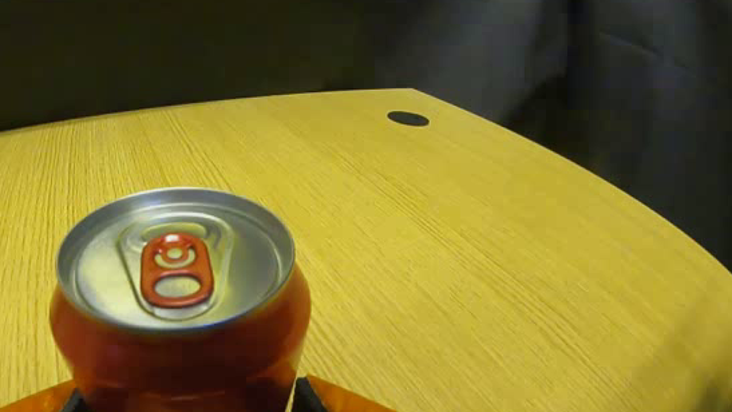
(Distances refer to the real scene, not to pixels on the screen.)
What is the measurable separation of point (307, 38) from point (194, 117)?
18.3 centimetres

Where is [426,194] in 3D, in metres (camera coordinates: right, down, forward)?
(0.048, -0.010, 0.332)

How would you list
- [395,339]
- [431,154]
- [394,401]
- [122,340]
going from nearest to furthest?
1. [122,340]
2. [394,401]
3. [395,339]
4. [431,154]

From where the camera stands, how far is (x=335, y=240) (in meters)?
0.26

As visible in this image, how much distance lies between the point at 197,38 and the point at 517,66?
21.48 inches

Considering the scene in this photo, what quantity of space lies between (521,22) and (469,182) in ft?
1.56

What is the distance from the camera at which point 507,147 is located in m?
0.47

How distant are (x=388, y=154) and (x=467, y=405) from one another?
0.27 m

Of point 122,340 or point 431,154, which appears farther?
point 431,154

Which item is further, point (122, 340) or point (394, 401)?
point (394, 401)

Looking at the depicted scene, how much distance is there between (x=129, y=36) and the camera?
352 mm

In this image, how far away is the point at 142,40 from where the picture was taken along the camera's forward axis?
0.36 m

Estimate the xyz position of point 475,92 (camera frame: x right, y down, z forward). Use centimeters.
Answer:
(19.8, -20.8, 69.1)

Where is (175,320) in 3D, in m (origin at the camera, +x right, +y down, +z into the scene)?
(-0.033, 0.024, 0.068)

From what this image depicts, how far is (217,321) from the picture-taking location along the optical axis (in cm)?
7.1

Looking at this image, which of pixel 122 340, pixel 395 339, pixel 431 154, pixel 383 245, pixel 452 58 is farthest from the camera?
pixel 452 58

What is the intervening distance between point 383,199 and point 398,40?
351 mm

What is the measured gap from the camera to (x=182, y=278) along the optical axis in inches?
2.95

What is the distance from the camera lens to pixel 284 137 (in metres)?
0.39

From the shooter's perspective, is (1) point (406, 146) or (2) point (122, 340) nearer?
(2) point (122, 340)

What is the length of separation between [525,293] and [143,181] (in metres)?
0.28

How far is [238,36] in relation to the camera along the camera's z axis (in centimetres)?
43.0

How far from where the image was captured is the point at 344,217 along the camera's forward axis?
0.936ft
